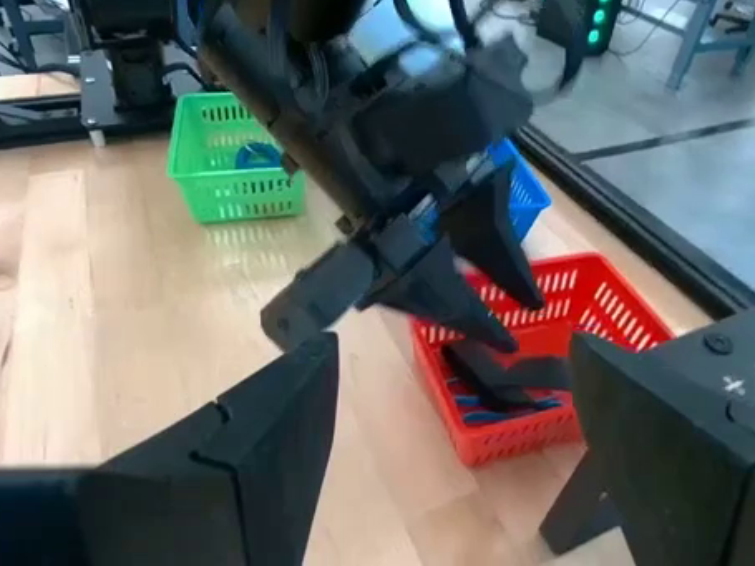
(1) Along the approach direction, how far is the blue basket at 530,200 past the fingertips? Answer in a sentence.
Solution: Along the tool axis, the blue basket at 530,200 sits beyond the tool tip by 34.3 centimetres.
(2) Tell me how much farther the gripper must advance to line up with the red basket at 596,306. Answer in a sentence.
Solution: The red basket at 596,306 lies ahead of the gripper tips, along the gripper axis, by 25.2 centimetres.
(3) How far do I need to slide sideways to line up with the blue basket at 530,200? Answer in a sentence.
Solution: The lateral shift required before the jaws line up with the blue basket at 530,200 is 8.8 centimetres to the right.
(4) Is the gripper currently to the right of the red basket at 596,306, so that it must move left? Write 1 for yes and 0 for no.
Solution: 0
